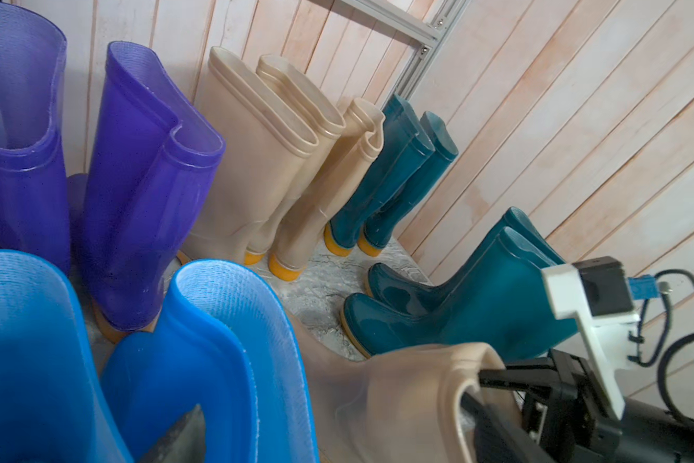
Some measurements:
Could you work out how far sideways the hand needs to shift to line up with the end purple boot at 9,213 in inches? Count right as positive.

-8.1

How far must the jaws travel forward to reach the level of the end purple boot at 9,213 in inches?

5.3

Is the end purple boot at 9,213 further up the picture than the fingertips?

yes

